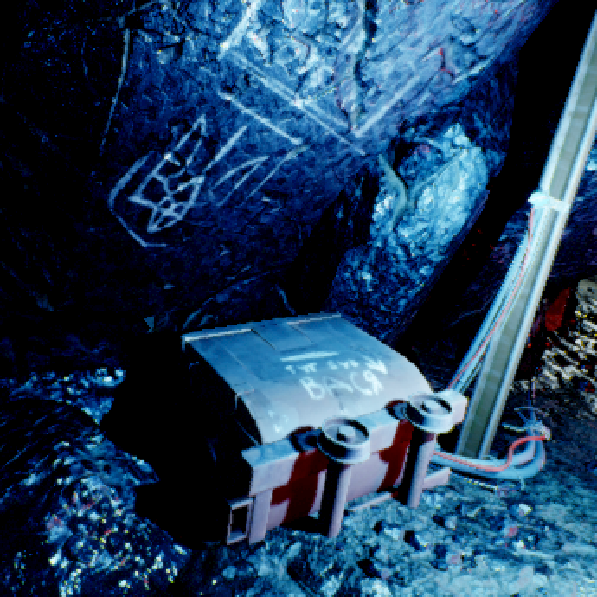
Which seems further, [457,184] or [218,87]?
[457,184]

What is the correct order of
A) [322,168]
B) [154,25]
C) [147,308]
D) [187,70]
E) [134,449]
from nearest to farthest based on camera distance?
[154,25] → [187,70] → [134,449] → [322,168] → [147,308]

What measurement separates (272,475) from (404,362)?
1363 mm

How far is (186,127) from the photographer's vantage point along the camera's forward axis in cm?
307

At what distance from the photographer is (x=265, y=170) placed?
3575 millimetres

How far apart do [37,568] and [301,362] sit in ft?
5.76

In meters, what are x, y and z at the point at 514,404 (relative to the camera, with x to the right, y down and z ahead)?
(2.14, 1.01, 5.72)

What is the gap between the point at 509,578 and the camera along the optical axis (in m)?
3.06

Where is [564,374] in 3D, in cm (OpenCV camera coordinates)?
(329, 90, 710)

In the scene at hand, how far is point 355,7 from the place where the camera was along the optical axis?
2.91 metres

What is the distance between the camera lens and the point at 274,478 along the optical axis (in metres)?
2.84

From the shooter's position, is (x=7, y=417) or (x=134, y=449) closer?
(x=7, y=417)

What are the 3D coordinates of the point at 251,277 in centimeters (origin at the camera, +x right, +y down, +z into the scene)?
(-38, -19, 448)

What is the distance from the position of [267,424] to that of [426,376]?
128 inches

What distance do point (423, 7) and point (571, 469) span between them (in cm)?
351

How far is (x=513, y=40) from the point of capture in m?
3.54

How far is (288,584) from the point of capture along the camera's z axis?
2.79m

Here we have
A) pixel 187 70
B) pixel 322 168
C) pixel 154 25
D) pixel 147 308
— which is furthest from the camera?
pixel 147 308

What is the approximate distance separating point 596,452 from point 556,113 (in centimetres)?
285

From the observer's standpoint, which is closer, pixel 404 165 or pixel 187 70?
pixel 187 70

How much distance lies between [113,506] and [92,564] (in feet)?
0.94

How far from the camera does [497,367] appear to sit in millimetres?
4021

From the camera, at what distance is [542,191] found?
12.2 feet
